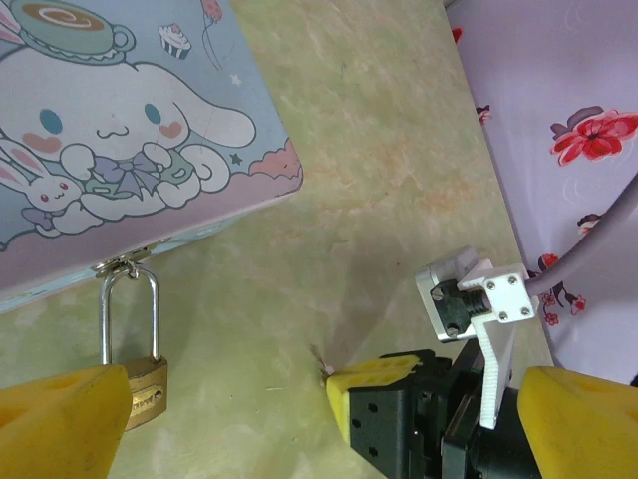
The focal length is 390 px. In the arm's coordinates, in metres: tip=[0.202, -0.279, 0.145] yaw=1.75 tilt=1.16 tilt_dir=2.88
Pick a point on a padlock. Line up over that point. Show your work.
Padlock: at (145, 384)
Going straight down, the gripper lands at: (142, 390)
Offset right in the picture ~ 0.002 m
Offset up in the picture ~ 0.003 m
Picture right, in the arm's axes = (cos(yaw), sin(yaw)) = (cos(1.75), sin(1.75)) = (-0.178, 0.984)
Picture up, in the arm's axes = (-sin(yaw), cos(yaw)) = (-0.984, -0.178)
Move = offset right * picture right + offset up * picture up = 0.002 * (-0.178, 0.984) + 0.003 * (-0.984, -0.178) = (-0.003, 0.001) m
New position = tip + move = (0.202, -0.279) + (-0.003, 0.001) = (0.199, -0.278) m
Length of the move = sqrt((-0.003)**2 + 0.001**2) = 0.003 m
Lined up to begin with (within 0.02 m)? 0.003 < 0.02, so yes
